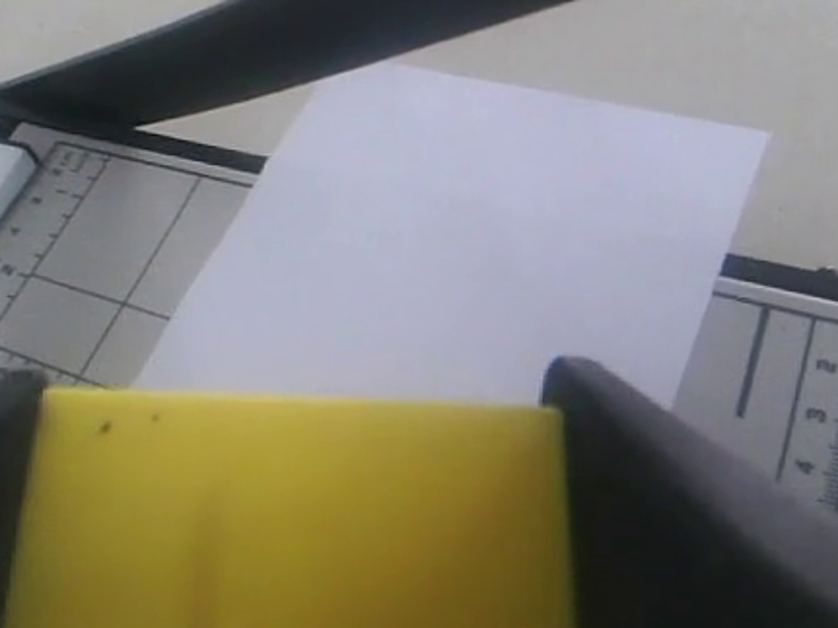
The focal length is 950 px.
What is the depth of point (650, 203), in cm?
20.4
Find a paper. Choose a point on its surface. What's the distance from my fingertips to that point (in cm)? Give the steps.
Where the fingertips would meet: at (310, 470), depth ≈ 12.0 cm
Paper: at (446, 234), depth ≈ 21.5 cm
Forward = object depth - fingertip depth = 21.5 - 12.0 = 9.5 cm
Right of the fingertips ≈ 3.2 cm
Down from the fingertips ≈ -2.8 cm
Straight-line distance = √(forward² + right² + down²) = √(9.5² + 3.2² + (-2.8)²) = 10.4 cm
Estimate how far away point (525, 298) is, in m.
0.199
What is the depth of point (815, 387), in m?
0.171
